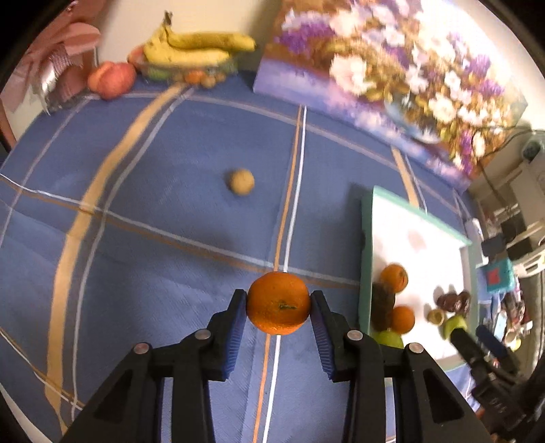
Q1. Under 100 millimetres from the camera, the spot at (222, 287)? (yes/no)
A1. no

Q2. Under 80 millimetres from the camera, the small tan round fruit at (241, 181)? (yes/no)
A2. no

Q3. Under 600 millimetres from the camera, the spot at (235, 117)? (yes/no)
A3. yes

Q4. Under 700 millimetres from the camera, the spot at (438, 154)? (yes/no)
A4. yes

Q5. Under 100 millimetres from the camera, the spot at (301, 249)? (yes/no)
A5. no

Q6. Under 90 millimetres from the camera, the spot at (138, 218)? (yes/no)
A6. no

